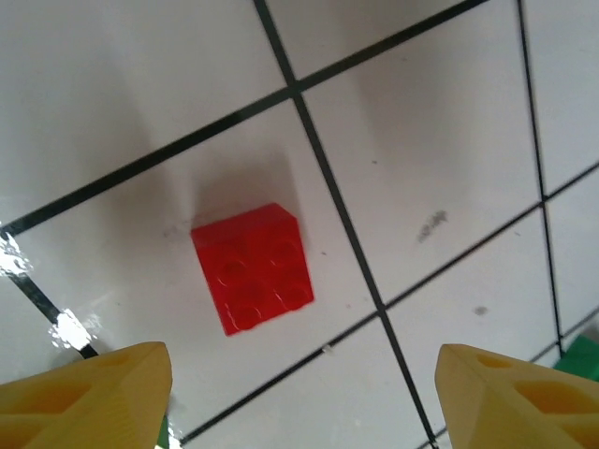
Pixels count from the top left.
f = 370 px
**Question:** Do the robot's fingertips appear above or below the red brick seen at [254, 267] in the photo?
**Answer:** The robot's fingertips appear below the red brick seen at [254, 267] in the photo.

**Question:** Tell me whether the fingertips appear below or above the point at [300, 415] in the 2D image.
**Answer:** The fingertips appear above the point at [300, 415] in the 2D image.

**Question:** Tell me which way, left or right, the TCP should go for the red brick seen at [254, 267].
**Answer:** Left.

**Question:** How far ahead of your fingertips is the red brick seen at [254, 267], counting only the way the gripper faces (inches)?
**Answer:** 1 inch.

